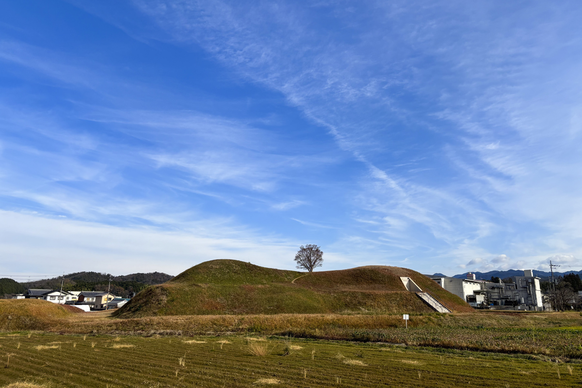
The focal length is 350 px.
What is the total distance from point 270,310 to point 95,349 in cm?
4058

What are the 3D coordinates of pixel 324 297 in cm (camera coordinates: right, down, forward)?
(660, 2058, 7050)

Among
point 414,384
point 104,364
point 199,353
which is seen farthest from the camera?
point 199,353

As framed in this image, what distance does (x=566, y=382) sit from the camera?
49.9 ft

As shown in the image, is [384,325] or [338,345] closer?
[338,345]

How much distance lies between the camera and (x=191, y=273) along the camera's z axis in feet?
259

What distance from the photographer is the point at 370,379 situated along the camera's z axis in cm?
1540

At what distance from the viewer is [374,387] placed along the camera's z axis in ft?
45.2

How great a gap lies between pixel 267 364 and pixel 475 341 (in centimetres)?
1872

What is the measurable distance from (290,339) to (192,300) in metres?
37.2

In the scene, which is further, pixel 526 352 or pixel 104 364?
pixel 526 352

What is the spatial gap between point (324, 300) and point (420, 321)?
23821 millimetres

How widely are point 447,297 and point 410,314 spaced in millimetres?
27564

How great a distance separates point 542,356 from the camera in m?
22.8

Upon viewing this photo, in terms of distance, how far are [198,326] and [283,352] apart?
2240cm

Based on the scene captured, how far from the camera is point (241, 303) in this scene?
63.2 m

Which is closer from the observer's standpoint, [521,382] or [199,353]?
[521,382]

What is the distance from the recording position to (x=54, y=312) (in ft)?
187

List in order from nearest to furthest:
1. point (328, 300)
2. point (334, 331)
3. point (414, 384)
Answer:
point (414, 384) < point (334, 331) < point (328, 300)

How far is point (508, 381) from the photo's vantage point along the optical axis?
605 inches

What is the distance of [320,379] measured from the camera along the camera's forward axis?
49.3ft

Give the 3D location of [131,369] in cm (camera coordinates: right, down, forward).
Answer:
(-747, 819, 1658)

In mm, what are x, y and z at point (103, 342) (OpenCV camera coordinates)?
(-14593, 11542, 27547)
